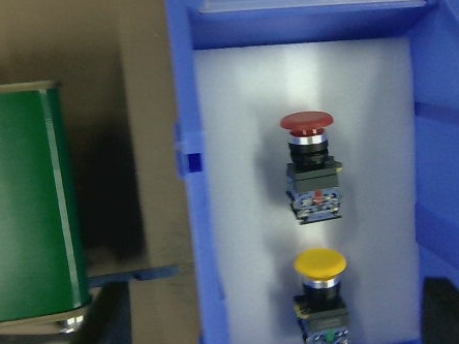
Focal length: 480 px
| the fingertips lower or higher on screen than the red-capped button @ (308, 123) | lower |
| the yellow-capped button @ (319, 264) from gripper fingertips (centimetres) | 21.6 |
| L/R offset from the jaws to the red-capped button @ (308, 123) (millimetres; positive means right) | 37 |
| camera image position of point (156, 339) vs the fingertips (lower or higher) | lower |
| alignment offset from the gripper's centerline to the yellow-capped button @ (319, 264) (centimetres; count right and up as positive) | [5.0, -7.6] |
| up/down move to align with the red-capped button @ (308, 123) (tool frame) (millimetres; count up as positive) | 34 |
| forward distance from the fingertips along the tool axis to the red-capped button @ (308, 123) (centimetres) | 18.2 |
